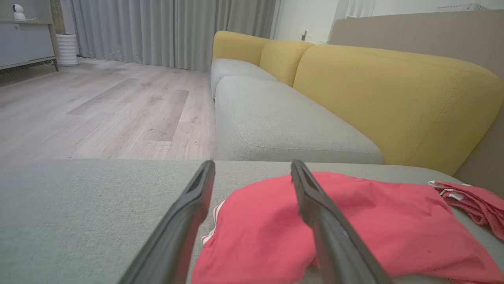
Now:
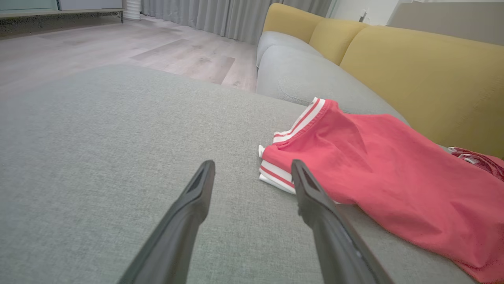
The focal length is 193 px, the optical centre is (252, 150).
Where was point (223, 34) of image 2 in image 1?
[172, 66]
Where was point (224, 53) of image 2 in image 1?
[177, 86]
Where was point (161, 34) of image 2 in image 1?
[104, 77]
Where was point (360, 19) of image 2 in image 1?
[302, 38]
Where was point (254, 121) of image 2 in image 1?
hidden
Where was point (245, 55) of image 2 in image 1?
[199, 85]
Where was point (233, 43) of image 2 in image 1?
[185, 74]
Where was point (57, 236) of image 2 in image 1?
out of view
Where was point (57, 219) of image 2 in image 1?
out of view
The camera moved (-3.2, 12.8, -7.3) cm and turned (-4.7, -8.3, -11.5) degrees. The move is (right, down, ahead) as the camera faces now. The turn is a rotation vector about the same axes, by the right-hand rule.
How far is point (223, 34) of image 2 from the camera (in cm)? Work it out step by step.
Match in image 1: (172, 66)
Lens distortion: small
Corrected for the turn = (172, 66) rotated by (4.7, 8.3, 11.5) degrees = (220, 39)
Parallax in y = 39 - 34 = 5 px, too small to triangulate
Depth ≈ 335.4 cm
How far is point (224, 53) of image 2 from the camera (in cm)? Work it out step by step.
Match in image 1: (177, 86)
Lens distortion: small
Corrected for the turn = (177, 86) rotated by (4.7, 8.3, 11.5) degrees = (221, 60)
Parallax in y = 60 - 53 = 7 px, too small to triangulate
Depth ≈ 232.5 cm
